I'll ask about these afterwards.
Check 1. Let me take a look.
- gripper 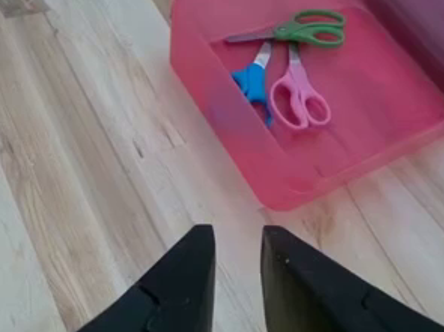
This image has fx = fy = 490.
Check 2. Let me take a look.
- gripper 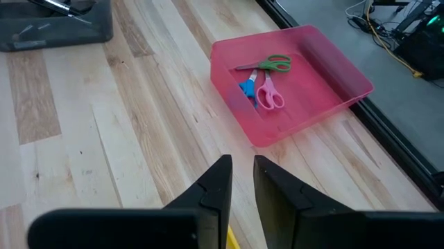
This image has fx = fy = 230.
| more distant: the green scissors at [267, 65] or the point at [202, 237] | the green scissors at [267, 65] |
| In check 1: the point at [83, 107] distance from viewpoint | 15 inches |
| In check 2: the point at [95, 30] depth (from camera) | 15 inches |
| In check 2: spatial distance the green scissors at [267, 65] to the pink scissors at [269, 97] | 3 inches |
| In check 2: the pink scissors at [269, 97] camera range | 16 inches |
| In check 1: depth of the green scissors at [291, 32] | 18 inches |
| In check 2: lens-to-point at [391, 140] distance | 16 inches |
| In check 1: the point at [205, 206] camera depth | 14 inches |
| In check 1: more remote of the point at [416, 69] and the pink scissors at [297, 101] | the point at [416, 69] |
